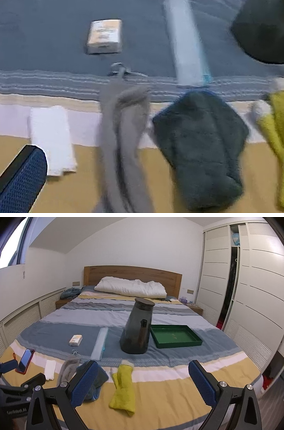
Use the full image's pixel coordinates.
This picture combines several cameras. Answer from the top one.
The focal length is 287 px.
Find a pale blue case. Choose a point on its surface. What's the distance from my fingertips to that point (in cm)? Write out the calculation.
Where the fingertips would meet: at (162, 142), depth ~ 13.1 cm
Pale blue case: at (186, 46), depth ~ 47.8 cm
Ahead = object depth - fingertip depth = 47.8 - 13.1 = 34.7 cm
Right of the fingertips ~ 4.1 cm
Down from the fingertips ~ -7.0 cm
Total distance = sqrt(ahead**2 + right**2 + down**2) = sqrt(34.7**2 + 4.1**2 + (-7.0)**2) = 35.6 cm
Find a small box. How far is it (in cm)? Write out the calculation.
Position in the image: (106, 35)
Edges: (87, 36), (121, 36)
Size in the image = 121 - 87 = 34 px
Physical size ~ 5.8 cm
Distance from the camera = focal length * physical size / size in the image = 287 * 5.8 / 34 = 49.0 cm
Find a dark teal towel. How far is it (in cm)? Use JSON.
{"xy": [202, 149], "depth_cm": 29.8}
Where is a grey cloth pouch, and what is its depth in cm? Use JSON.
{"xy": [122, 162], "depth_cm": 30.2}
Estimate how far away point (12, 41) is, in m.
0.484
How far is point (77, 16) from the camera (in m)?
0.558
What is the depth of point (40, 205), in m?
0.271
